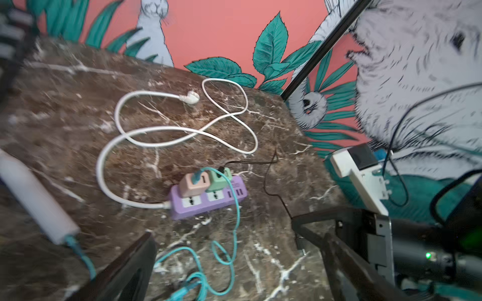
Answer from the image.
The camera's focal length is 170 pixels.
Seen from the wrist camera, the green charger @ (218,182) is offset from the fingertips by 3.2 cm to the left.
Looking down the gripper's axis, the fingertips are behind the green charger @ (218,182) by 17.8 cm.
